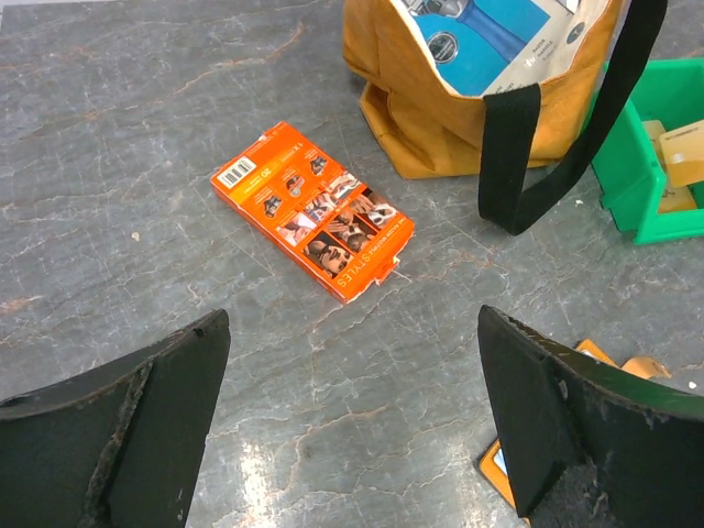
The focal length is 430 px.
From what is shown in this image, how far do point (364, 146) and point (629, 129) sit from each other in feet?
0.85

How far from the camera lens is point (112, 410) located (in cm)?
7.8

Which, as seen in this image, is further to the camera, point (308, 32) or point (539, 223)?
point (308, 32)

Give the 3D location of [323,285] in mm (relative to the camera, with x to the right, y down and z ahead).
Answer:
(-31, 18, 391)

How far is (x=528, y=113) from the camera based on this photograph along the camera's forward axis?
0.26 m

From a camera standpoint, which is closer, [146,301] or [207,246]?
[146,301]

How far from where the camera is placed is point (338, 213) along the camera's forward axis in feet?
1.32

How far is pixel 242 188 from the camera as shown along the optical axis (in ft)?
1.33

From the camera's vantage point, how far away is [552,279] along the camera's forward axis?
1.387ft

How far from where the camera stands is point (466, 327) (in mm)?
397

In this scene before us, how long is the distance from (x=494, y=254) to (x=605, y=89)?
17.4 centimetres

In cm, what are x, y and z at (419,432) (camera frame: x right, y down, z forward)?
(5.1, 14.0, 35.9)

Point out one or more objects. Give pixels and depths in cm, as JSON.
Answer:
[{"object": "orange packet", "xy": [314, 209], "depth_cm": 40.3}]

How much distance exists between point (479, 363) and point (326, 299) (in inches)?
5.87

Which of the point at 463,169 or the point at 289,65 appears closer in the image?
the point at 463,169

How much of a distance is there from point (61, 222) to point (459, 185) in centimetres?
39.5

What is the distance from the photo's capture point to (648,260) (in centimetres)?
44.0

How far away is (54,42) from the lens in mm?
488
